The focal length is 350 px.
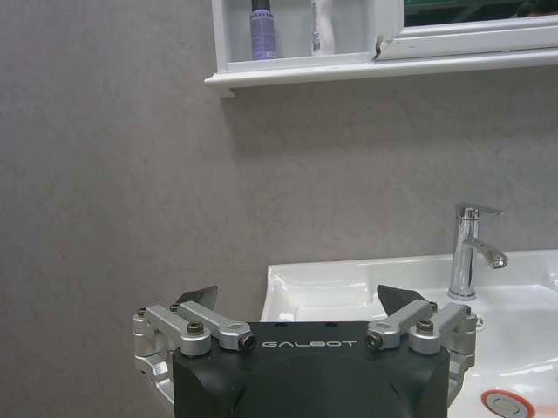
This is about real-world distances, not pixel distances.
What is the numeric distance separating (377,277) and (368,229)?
0.336 ft

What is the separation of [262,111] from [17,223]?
609 mm

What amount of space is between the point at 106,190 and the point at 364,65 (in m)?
0.585

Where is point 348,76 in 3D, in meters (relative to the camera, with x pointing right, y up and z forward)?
(0.115, 0.237, 0.586)

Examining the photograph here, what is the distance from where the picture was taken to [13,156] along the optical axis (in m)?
0.742

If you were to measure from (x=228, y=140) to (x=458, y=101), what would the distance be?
1.542 ft

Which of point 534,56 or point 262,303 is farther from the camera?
point 262,303

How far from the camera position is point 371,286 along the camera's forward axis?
0.712m

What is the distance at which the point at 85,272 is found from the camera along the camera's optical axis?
77.9cm

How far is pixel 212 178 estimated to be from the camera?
28.71 inches

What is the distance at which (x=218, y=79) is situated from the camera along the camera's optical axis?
588 mm

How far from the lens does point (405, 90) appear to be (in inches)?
26.77

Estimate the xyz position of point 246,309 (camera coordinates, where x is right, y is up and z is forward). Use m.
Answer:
(-0.079, -0.219, 0.778)

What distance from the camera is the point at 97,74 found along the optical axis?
0.705 meters

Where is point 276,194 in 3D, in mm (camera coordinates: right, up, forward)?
(-9, 40, 727)

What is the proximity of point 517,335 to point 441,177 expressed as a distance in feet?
1.074

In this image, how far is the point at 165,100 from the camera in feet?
2.320

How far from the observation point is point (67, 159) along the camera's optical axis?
73.7 cm

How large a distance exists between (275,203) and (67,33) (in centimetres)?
55.4

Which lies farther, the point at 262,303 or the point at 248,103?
the point at 262,303
